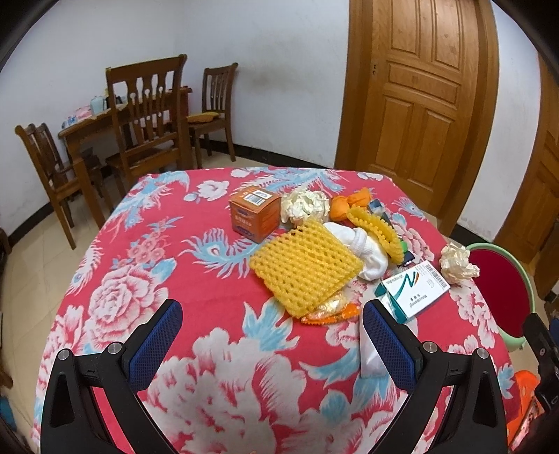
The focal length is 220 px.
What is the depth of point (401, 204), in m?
0.36
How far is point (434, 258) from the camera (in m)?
0.25
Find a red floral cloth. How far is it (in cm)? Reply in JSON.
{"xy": [245, 379], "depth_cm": 14.4}
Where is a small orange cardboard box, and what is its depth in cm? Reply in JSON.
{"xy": [255, 207], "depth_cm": 23.3}
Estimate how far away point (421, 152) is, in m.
1.18
